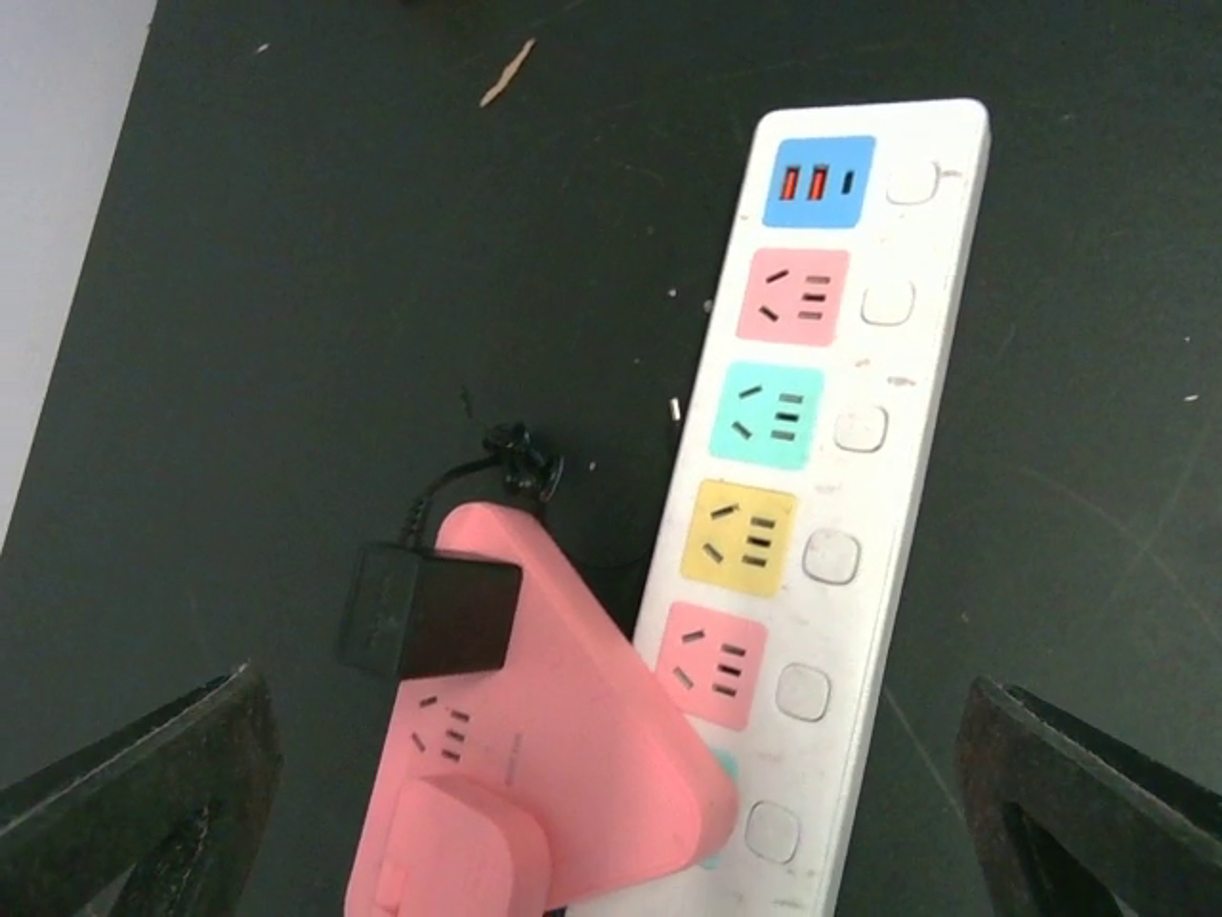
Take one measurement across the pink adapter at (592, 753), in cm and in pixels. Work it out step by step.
Physical size ≈ 11.6 cm
Endpoints: (394, 703), (734, 790)
Apparent size = √((734 - 394)² + (790 - 703)²) = 351 px
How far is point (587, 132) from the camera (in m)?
0.347
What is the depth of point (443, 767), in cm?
24.0
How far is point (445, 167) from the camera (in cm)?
38.3
